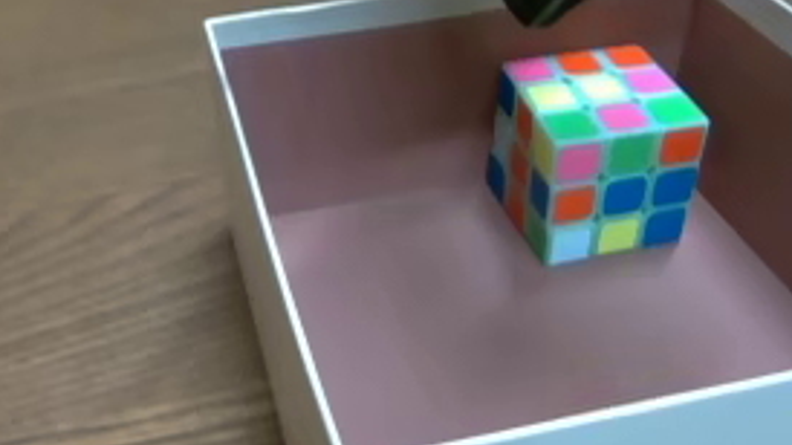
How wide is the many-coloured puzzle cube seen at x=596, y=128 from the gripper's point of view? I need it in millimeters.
Approx. 80 millimeters.
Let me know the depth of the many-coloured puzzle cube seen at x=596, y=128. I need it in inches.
Approx. 12.5 inches.
